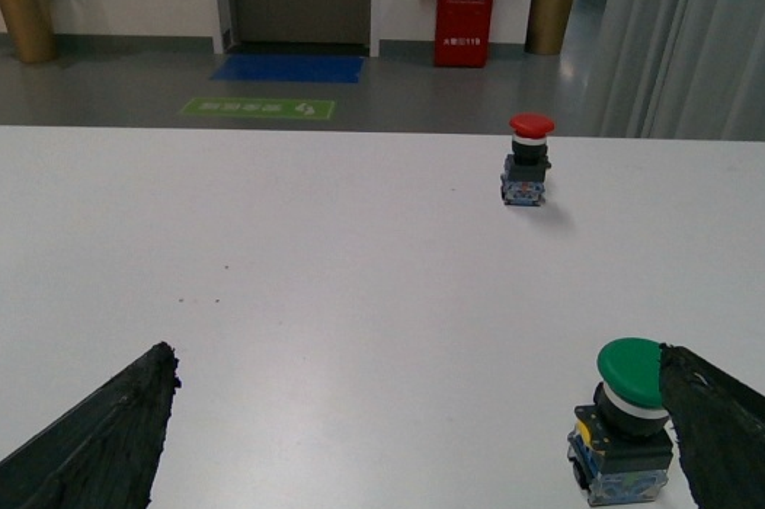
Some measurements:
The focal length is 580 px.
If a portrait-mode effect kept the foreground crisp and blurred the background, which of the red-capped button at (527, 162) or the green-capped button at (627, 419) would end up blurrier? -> the red-capped button
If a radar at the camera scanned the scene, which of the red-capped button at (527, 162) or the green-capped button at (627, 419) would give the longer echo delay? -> the red-capped button
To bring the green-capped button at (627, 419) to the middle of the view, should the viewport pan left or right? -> right
